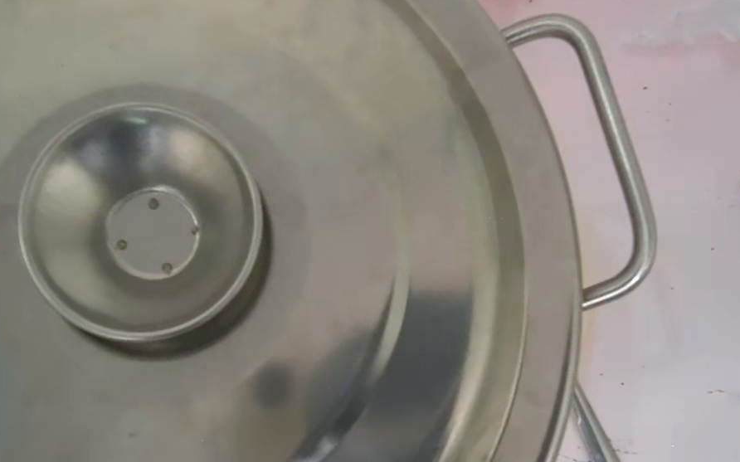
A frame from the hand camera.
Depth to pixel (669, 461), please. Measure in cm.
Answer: Approximately 34.6 centimetres.
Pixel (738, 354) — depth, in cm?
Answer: Approximately 37.3 centimetres.
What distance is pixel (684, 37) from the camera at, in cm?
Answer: Approximately 43.2 centimetres.
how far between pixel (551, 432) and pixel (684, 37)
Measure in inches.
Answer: Approximately 14.5 inches.
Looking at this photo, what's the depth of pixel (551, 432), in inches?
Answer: Approximately 6.8 inches.
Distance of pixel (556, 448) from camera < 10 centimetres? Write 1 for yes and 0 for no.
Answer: 0
